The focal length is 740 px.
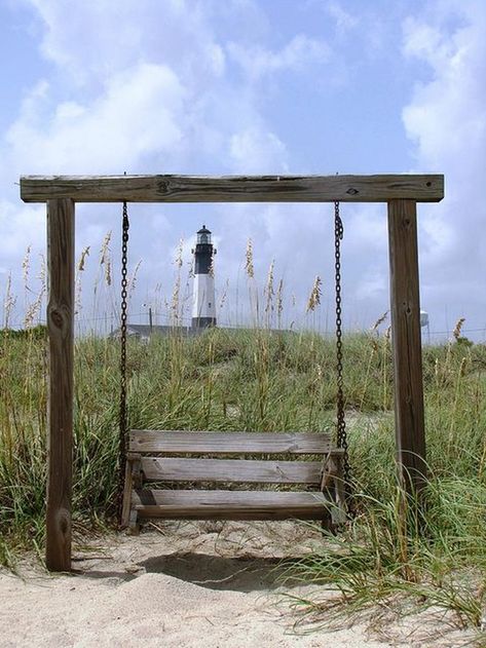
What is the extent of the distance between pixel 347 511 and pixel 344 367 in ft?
14.8

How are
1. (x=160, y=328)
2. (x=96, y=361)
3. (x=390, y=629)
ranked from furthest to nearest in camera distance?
1. (x=160, y=328)
2. (x=96, y=361)
3. (x=390, y=629)

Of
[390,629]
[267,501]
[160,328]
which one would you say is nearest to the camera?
[390,629]

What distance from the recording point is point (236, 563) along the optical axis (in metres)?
4.58

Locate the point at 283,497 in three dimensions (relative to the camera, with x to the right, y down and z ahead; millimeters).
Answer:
(236, 1023, 4363)

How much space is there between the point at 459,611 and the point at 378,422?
3.44 metres

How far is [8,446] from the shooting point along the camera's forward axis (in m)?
4.96

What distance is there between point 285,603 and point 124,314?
6.44ft

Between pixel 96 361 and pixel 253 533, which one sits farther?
pixel 96 361

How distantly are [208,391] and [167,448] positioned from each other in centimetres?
168

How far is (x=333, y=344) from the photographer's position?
9703 mm

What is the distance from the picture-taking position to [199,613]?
135 inches

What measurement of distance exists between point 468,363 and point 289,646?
13.0 ft

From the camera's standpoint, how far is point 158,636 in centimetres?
316

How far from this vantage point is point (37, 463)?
5012 mm

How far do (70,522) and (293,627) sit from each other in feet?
5.59

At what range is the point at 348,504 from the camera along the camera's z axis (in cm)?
480

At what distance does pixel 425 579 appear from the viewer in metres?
3.31

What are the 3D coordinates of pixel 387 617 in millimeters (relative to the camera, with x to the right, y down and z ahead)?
(580, 1176, 2963)

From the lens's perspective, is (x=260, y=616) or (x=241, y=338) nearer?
(x=260, y=616)

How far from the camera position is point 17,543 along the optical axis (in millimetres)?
4586

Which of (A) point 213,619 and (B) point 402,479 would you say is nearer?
(A) point 213,619

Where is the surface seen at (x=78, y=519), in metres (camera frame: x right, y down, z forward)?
(-1.11, 1.32, 4.99)
